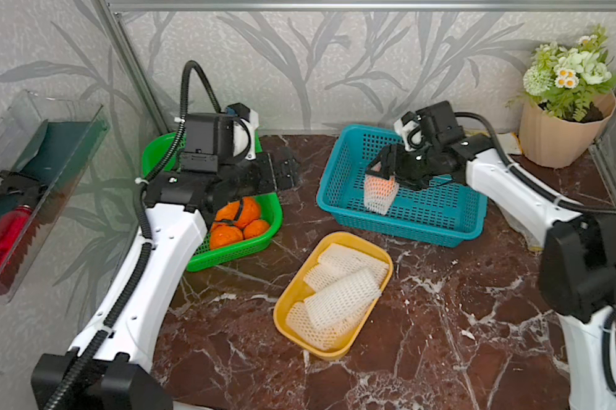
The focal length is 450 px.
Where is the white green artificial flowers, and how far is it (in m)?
(571, 81), 0.884 m
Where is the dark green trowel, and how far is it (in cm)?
(68, 149), 69.9 cm
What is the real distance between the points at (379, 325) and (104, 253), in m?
0.624
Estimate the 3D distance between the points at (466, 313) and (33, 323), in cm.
79.0
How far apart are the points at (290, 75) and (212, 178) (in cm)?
62.1
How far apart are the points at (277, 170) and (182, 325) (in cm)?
42.8
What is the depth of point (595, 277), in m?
0.573
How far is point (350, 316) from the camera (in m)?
0.858
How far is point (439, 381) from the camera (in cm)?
83.2
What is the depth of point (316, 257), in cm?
93.0
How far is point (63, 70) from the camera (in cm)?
86.9
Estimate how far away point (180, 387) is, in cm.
82.7
